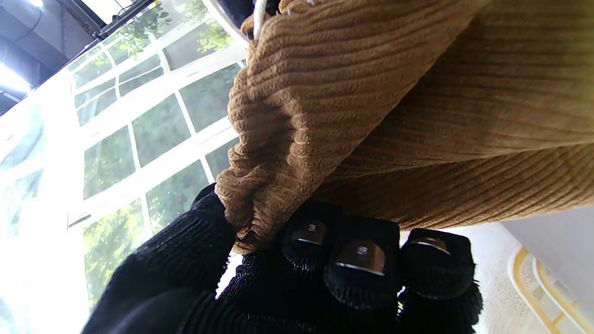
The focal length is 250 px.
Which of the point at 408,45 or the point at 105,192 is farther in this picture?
the point at 105,192

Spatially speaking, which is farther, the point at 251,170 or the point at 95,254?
the point at 95,254

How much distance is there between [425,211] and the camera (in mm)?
134

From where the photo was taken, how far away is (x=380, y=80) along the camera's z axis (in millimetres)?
89

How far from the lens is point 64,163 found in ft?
2.50

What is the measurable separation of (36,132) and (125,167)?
51.0 centimetres

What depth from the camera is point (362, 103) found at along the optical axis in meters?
0.09

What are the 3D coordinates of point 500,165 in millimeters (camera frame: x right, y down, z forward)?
(105, -6, 126)

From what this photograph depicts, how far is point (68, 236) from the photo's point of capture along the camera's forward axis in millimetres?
625

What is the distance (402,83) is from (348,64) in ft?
0.07

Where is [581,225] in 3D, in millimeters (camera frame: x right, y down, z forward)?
(326, 54, 277)

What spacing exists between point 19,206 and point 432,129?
42.05 inches

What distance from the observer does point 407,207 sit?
0.442ft

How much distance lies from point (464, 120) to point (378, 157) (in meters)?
0.04

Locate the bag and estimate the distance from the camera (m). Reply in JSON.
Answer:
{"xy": [371, 116], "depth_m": 0.094}

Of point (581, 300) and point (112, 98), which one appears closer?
point (581, 300)

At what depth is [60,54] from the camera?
2935mm

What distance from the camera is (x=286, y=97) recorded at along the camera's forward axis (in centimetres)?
8.9
